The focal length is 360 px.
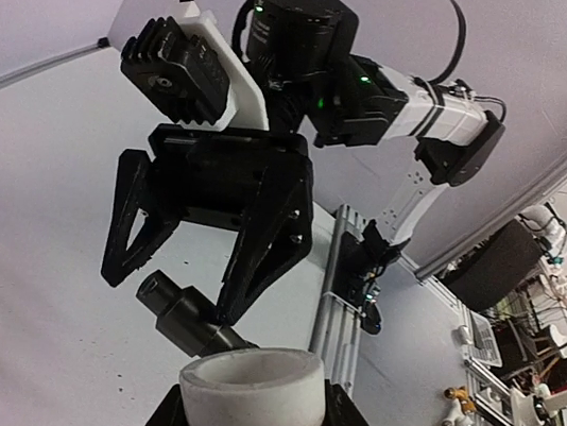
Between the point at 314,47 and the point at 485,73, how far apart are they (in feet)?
2.043

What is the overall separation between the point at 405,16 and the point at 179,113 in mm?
645

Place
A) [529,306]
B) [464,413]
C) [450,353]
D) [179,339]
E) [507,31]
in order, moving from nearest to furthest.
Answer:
1. [179,339]
2. [507,31]
3. [464,413]
4. [450,353]
5. [529,306]

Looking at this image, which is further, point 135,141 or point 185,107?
point 135,141

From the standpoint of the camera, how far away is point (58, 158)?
1.588 feet

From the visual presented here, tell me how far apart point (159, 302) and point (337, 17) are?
0.198 m

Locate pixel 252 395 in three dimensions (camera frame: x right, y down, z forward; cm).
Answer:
(-0.6, 3.6, 6.6)

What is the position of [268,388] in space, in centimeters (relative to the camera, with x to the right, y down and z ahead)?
(-0.3, 3.5, 6.7)

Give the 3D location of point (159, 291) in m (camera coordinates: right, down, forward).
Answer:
(-0.055, 0.035, 0.152)

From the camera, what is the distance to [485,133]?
405 mm

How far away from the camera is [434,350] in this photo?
806 mm

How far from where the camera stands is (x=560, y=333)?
3238 mm

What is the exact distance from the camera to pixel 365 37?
2.214 ft

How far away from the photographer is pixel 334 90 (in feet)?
0.885

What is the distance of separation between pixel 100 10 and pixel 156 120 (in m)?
0.320

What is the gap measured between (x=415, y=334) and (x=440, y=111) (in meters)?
0.619

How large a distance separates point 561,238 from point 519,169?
1466 mm

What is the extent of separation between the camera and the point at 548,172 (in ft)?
2.344

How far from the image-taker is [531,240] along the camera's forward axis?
141.7cm

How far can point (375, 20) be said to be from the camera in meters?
0.651

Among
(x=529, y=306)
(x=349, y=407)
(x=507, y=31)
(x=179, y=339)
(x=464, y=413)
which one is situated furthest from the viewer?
(x=529, y=306)

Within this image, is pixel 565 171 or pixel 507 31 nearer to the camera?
pixel 507 31

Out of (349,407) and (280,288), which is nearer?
(349,407)
